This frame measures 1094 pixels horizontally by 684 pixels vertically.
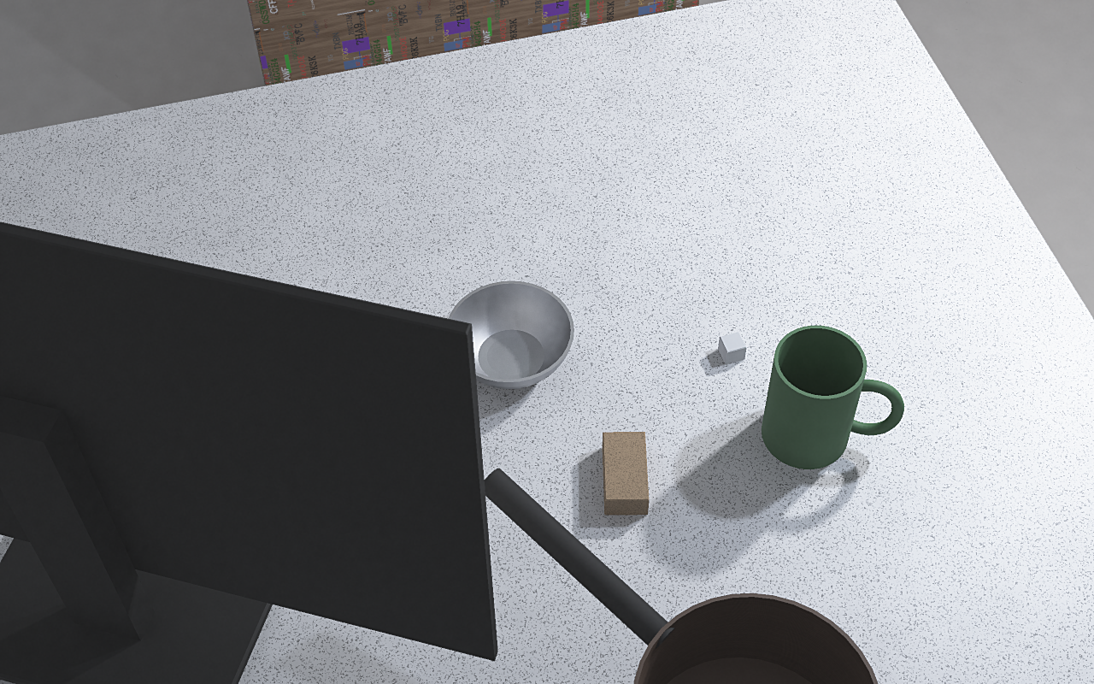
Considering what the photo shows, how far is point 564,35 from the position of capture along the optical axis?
1583mm

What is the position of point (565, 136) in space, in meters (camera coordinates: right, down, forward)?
(0.018, -0.202, 1.492)

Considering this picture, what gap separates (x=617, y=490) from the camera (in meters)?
1.214

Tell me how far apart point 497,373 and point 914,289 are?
38.7 centimetres

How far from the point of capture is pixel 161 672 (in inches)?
44.74

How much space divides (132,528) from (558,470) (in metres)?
0.356

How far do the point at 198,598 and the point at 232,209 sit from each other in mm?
417

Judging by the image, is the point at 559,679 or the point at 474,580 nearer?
the point at 474,580

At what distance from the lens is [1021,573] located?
1191mm

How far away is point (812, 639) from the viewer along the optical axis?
1091 mm

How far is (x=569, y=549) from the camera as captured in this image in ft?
3.551

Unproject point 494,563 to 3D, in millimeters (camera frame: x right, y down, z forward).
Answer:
(-42, 175, 1202)

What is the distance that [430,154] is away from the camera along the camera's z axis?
1.479 metres

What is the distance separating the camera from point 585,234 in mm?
1413

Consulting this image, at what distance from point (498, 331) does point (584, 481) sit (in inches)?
6.71

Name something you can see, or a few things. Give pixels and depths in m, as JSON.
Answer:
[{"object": "mug", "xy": [818, 419], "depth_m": 1.195}, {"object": "box", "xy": [625, 473], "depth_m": 1.224}]

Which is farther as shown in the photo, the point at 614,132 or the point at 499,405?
the point at 614,132

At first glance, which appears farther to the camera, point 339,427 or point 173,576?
point 173,576
